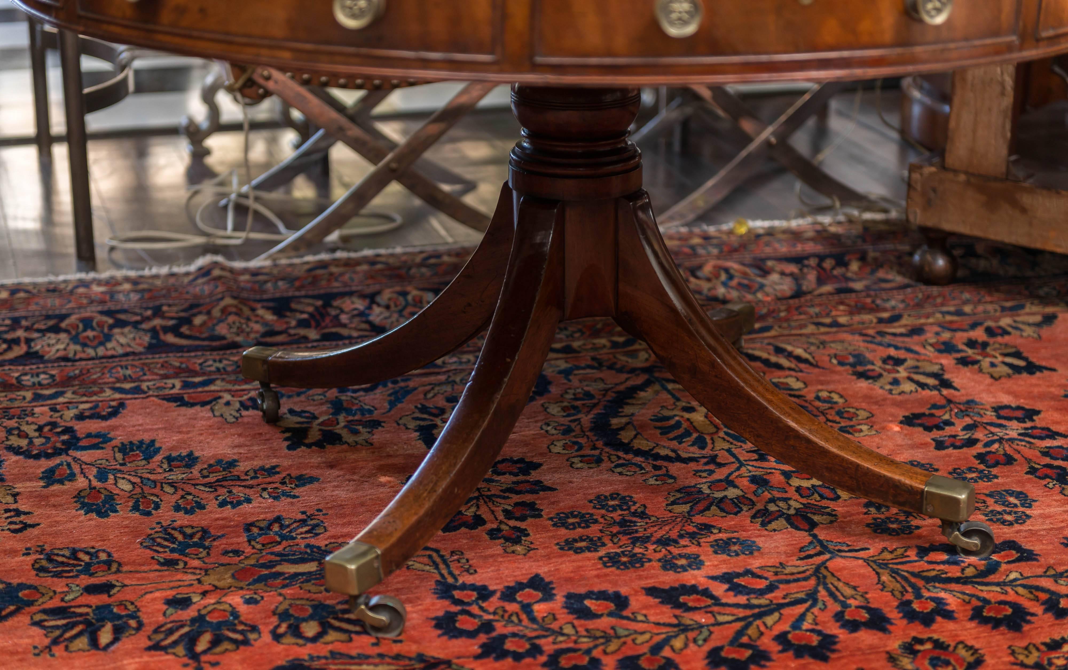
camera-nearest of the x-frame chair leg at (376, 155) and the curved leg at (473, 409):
curved leg
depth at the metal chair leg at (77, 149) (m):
2.91
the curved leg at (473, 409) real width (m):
0.07
